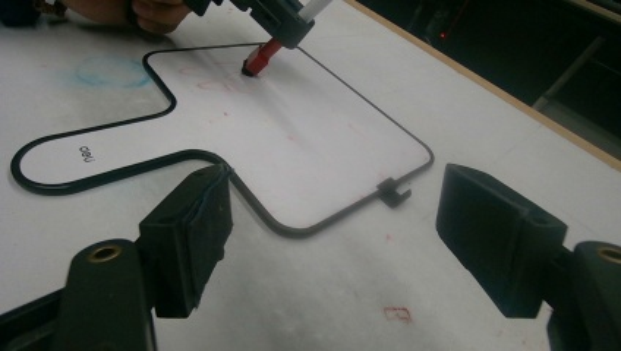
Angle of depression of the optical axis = 42°
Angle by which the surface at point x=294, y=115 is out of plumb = 90°
